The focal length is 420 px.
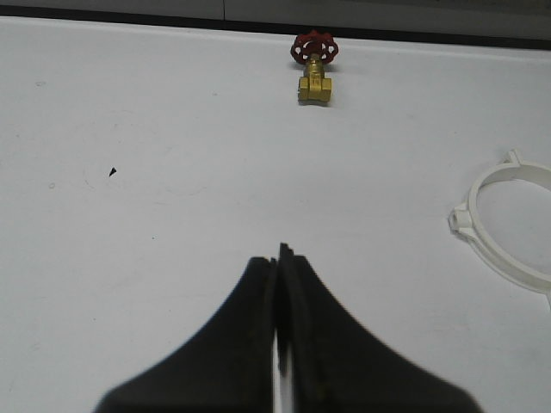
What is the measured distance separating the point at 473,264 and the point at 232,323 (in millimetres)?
322

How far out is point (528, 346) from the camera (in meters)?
0.315

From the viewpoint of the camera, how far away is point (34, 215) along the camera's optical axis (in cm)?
35.9

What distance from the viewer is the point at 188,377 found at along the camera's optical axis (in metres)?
0.064

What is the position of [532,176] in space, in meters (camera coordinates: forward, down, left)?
(0.414, -0.010, -0.249)

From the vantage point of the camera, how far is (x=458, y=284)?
1.122 feet

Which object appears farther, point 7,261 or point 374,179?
point 374,179

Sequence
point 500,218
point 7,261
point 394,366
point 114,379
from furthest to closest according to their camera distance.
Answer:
point 500,218 > point 7,261 > point 114,379 > point 394,366

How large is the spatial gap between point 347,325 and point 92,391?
26.3cm

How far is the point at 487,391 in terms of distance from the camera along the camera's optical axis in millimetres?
294

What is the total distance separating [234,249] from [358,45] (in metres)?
0.326

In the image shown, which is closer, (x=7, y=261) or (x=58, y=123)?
(x=7, y=261)

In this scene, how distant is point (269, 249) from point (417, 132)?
210mm

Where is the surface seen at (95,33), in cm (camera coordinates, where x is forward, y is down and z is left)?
(51.5, -18.6, 21.9)

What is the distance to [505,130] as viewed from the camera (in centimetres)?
45.3

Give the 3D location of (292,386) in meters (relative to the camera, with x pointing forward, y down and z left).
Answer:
(0.081, 0.038, -0.003)

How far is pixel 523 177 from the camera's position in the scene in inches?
16.33

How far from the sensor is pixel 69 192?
375mm

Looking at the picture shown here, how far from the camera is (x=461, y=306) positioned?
33.0 centimetres

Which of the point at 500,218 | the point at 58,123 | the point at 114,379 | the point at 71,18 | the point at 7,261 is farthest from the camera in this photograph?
the point at 71,18

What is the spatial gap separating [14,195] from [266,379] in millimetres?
378

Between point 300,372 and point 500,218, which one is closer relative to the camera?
point 300,372

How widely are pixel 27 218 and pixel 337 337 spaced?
35.5cm
